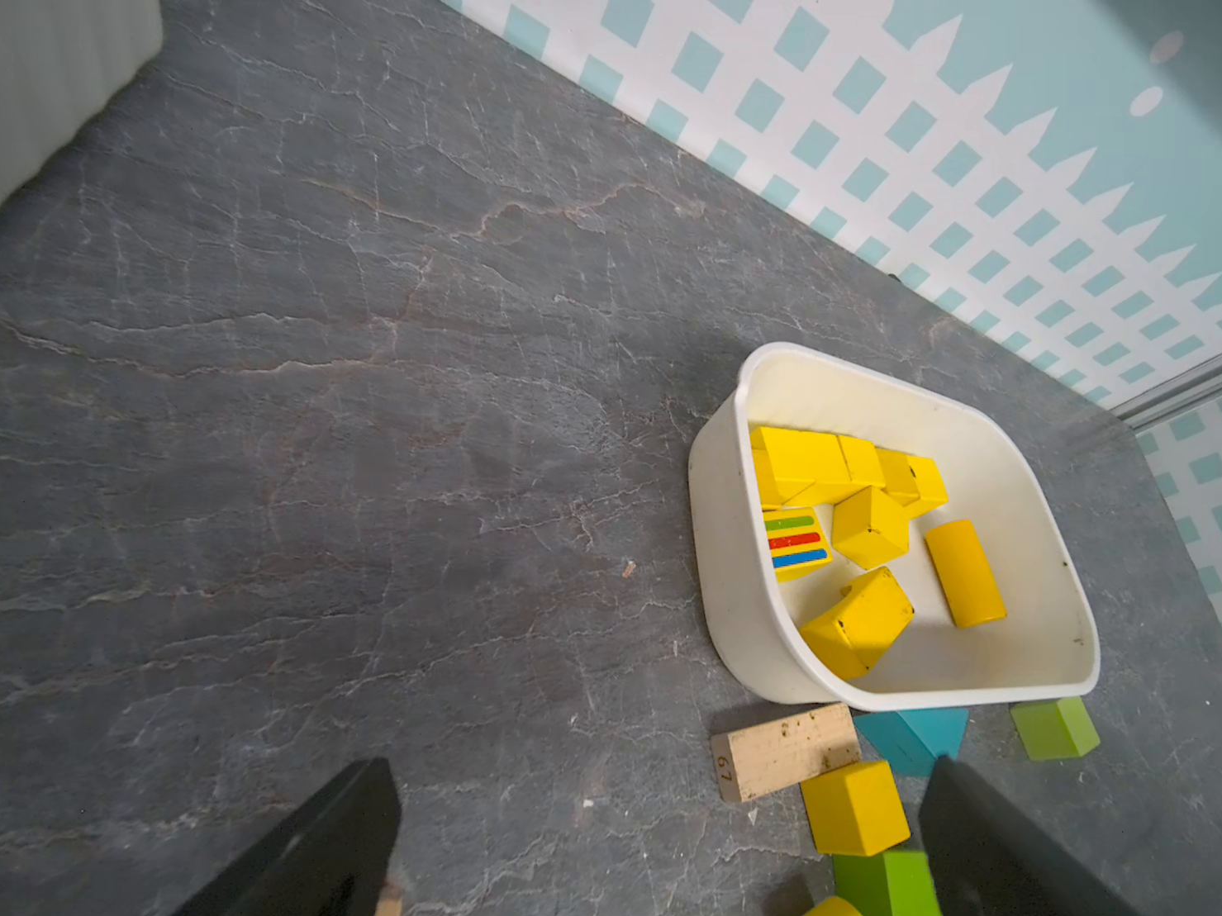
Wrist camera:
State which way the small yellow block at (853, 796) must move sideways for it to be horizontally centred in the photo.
Left.

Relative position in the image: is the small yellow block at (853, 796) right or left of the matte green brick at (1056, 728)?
Left.

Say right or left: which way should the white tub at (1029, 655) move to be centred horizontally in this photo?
Left.

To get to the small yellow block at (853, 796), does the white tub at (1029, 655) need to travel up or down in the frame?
Down.

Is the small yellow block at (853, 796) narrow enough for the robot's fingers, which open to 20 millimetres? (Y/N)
N.

